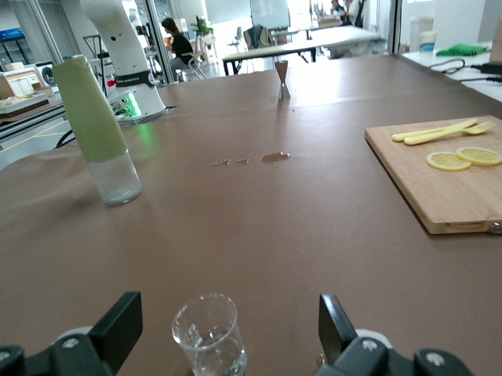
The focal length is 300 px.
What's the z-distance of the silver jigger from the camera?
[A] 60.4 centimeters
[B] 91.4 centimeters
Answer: [B] 91.4 centimeters
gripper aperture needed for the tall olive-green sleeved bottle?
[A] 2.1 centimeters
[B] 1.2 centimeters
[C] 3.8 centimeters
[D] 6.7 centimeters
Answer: [D] 6.7 centimeters
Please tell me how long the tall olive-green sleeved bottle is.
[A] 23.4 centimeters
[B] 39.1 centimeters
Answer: [A] 23.4 centimeters
